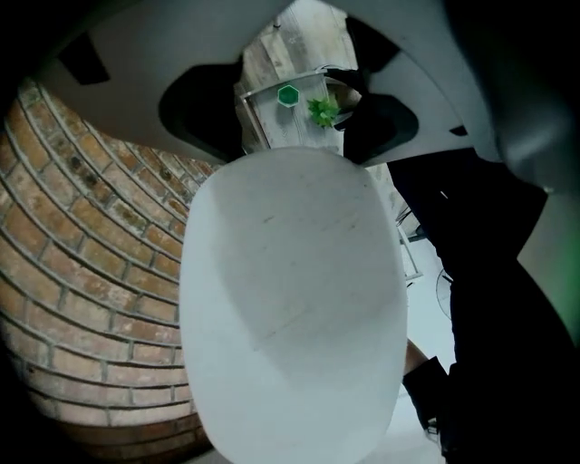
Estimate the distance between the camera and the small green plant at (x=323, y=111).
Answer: 369 millimeters.
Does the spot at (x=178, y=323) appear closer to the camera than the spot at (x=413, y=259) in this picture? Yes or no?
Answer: Yes.
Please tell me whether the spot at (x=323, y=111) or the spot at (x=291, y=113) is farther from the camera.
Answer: The spot at (x=291, y=113).
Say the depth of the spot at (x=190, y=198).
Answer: 420 millimeters.
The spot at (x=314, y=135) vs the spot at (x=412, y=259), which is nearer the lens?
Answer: The spot at (x=314, y=135).
